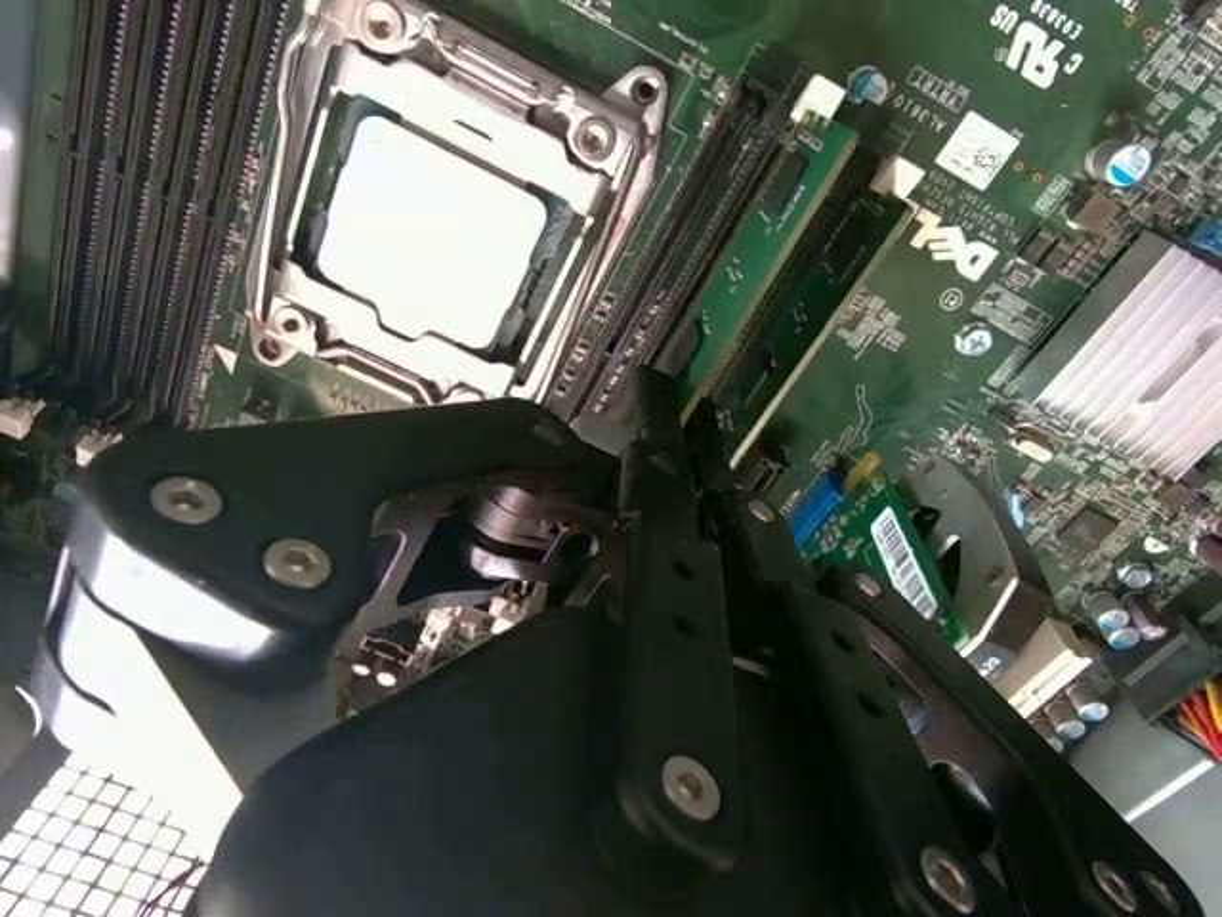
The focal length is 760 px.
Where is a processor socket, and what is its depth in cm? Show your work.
Location: (468, 190)
Edge pixels: (296, 171), (613, 257)
Size in the image = sqrt((613 - 296)^2 + (257 - 171)^2) = 328 px
Real size ≈ 7.1 cm
Distance from the camera = focal length * real size / size in the image = 760 * 7.1 / 328 = 16.5 cm
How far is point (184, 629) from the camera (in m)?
0.069
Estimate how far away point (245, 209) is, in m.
0.173
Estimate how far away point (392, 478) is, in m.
0.092
